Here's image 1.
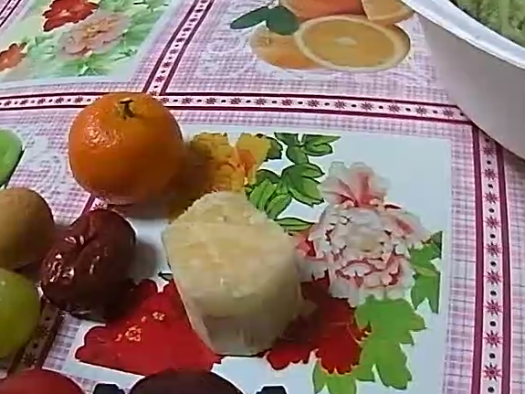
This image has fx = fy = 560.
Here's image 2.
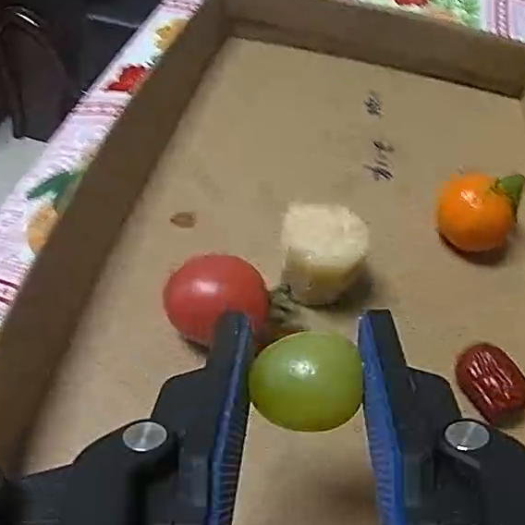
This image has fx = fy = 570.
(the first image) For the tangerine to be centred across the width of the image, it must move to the right.
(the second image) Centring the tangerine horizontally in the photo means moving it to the left.
